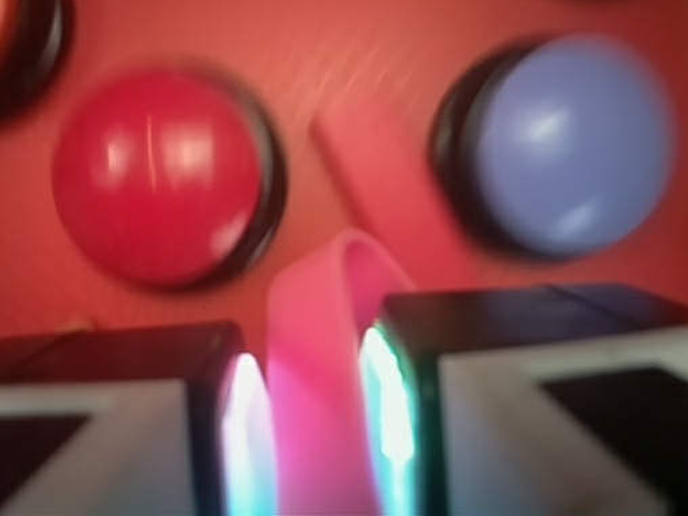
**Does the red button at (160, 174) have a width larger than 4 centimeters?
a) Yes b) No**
a) Yes

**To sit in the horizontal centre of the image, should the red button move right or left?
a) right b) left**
a) right

